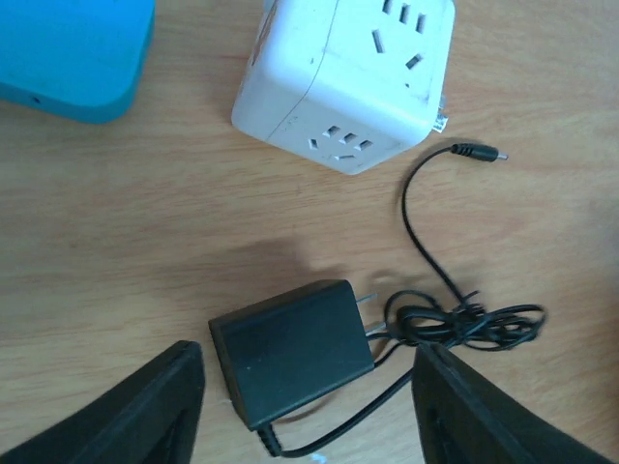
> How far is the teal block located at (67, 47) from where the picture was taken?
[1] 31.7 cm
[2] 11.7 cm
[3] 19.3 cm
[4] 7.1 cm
2
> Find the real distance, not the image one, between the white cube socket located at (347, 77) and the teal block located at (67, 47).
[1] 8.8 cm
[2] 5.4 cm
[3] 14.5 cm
1
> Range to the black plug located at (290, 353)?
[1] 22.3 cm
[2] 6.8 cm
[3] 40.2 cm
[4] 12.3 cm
4
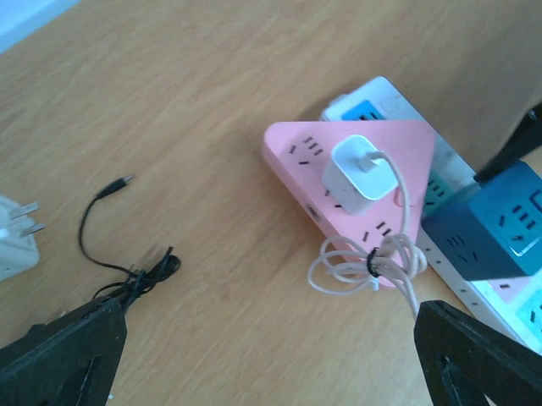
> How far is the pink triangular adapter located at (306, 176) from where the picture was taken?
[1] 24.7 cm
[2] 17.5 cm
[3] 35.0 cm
1
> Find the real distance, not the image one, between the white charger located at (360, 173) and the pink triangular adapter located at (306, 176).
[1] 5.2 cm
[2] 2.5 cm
1
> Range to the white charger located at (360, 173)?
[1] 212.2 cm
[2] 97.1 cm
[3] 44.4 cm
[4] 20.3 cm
4
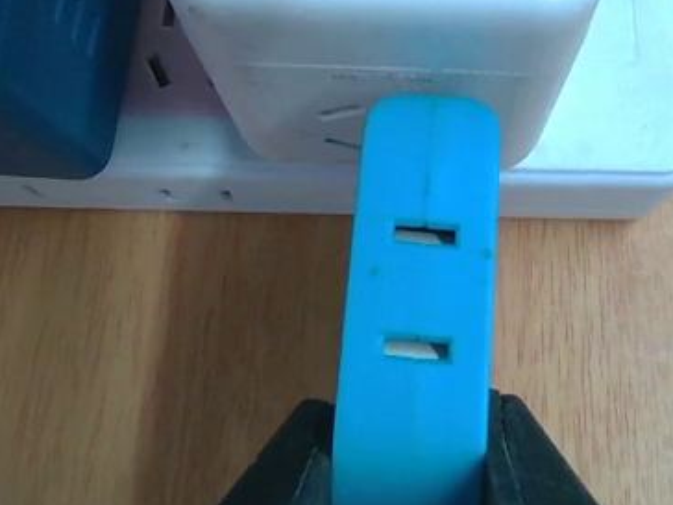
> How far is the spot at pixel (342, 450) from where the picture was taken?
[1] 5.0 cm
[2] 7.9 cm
2
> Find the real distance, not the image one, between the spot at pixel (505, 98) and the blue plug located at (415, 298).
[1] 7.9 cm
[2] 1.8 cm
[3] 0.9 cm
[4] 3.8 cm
4
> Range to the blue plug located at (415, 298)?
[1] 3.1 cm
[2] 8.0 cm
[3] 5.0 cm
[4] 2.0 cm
2
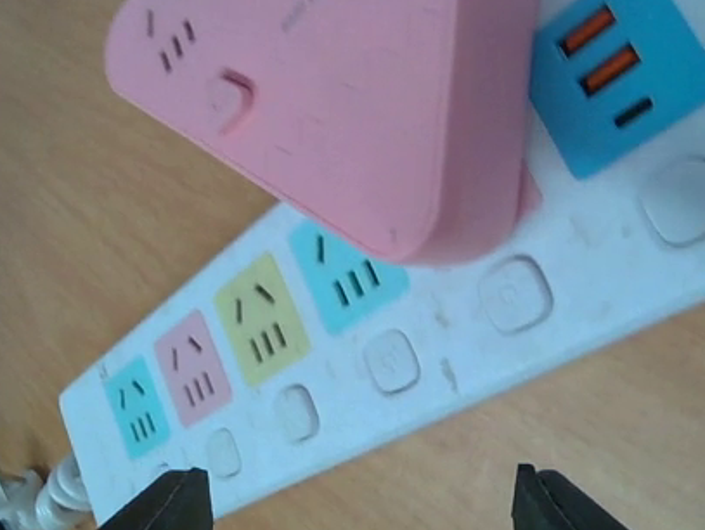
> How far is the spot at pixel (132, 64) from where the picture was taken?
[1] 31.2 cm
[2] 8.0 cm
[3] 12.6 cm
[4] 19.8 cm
4
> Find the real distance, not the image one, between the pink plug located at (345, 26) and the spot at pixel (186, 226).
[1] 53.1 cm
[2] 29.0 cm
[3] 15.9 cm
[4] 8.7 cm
3
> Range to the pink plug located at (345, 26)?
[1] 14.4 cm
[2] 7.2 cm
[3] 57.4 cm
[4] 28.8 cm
1
